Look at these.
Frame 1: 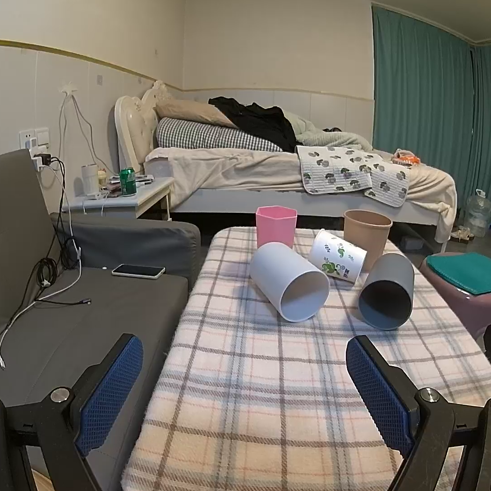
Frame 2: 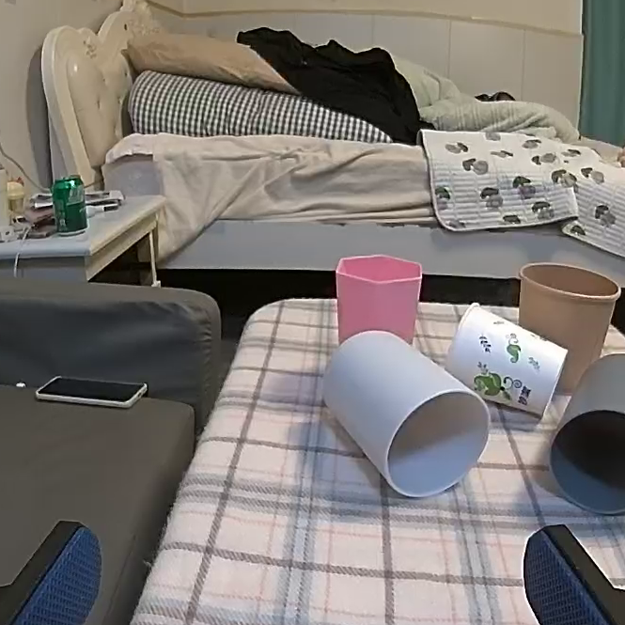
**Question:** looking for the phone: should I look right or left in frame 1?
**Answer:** Left

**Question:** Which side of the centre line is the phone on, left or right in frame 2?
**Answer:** Left

